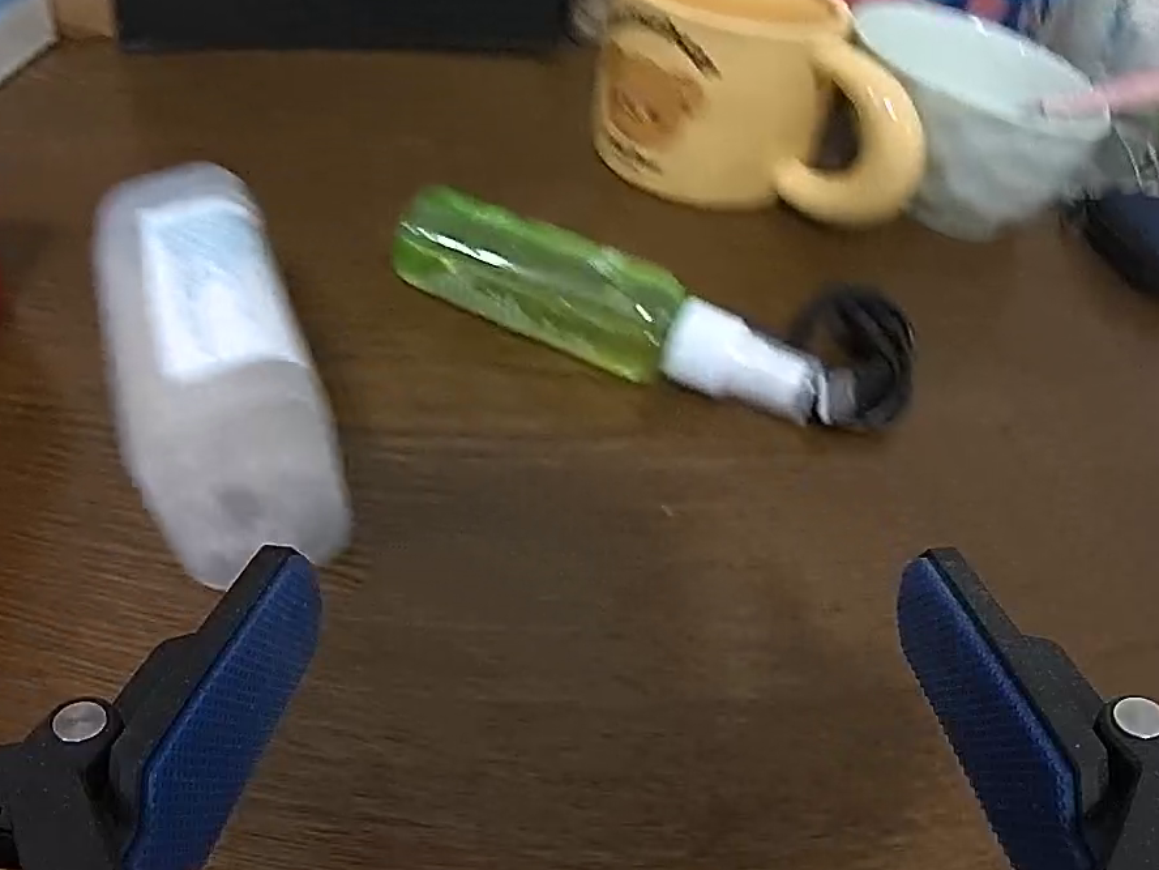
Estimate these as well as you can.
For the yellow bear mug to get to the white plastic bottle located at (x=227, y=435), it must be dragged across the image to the left.
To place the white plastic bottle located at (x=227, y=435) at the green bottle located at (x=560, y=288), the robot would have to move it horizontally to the right in the image.
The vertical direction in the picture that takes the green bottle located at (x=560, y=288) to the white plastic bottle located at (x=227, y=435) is down.
